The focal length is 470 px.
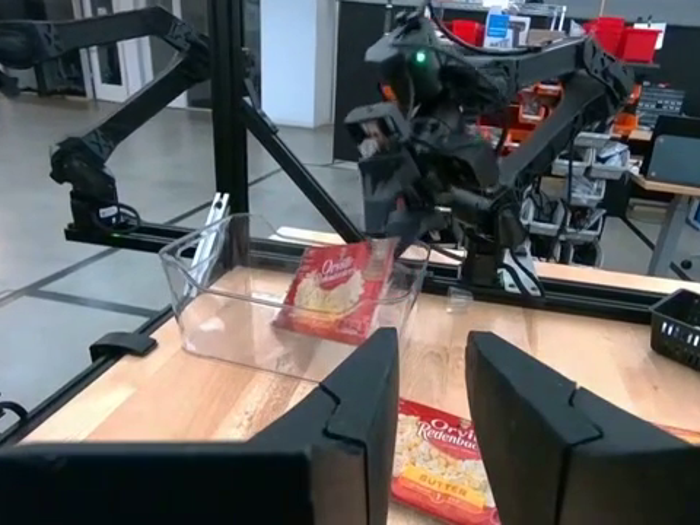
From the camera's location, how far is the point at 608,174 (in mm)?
1953

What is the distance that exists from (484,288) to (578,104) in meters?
0.28

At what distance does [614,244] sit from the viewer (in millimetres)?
3100

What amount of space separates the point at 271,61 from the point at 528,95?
379.8cm

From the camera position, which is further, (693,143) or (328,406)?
(693,143)

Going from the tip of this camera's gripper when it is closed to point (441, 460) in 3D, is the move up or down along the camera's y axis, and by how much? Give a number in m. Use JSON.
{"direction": "down", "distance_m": 0.131}

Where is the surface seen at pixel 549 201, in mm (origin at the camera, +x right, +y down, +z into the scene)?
(949, -288, 2168)

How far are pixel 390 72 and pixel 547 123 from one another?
11.19 inches

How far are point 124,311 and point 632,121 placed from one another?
2.44 meters

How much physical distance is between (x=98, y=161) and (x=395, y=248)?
52.0 centimetres

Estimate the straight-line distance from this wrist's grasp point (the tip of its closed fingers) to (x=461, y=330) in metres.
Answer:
0.48

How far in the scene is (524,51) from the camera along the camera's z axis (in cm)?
54.9

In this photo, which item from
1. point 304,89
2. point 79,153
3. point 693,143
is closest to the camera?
point 79,153

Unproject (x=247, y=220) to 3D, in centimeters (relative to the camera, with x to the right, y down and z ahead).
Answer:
(-14.7, -6.0, 69.5)

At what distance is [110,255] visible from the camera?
2.79m

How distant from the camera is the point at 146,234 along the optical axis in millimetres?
764

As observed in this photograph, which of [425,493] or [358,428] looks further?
[425,493]

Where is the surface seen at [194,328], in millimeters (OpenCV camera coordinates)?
(-155, 67, 485)

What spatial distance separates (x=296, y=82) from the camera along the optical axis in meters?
5.15

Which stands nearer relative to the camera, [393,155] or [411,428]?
[411,428]

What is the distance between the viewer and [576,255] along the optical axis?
220.5 cm

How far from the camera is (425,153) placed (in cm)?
44.7

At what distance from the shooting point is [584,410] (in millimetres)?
63

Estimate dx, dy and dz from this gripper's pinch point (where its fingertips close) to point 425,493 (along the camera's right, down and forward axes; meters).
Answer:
(0.035, 0.145, 0.219)

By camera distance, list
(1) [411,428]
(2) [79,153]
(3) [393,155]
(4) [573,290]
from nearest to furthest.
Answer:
(1) [411,428] → (3) [393,155] → (4) [573,290] → (2) [79,153]

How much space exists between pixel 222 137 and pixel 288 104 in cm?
489.7

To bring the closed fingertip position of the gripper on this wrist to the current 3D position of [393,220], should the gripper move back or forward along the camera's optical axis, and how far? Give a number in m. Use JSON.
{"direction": "forward", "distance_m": 0.349}
